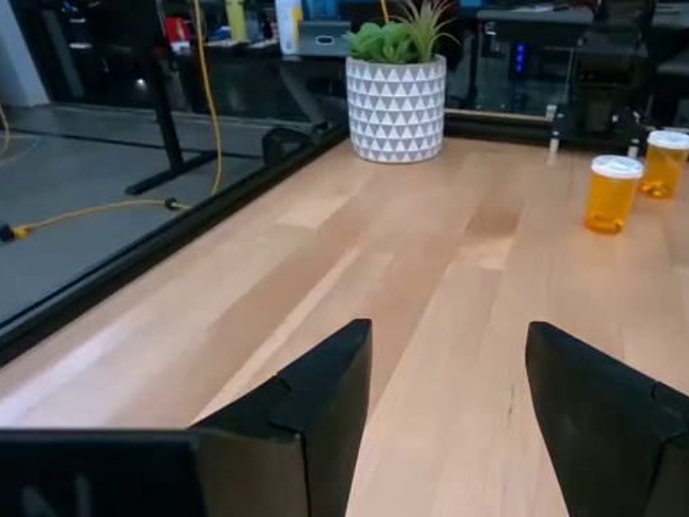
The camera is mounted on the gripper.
[request] Which side of the fingers is the amber bottles on, and how far over? Round it.
[reply] right 18 cm
[request] how far ahead of the gripper tips is the amber bottles along its axis
Round it.
[reply] approximately 34 cm
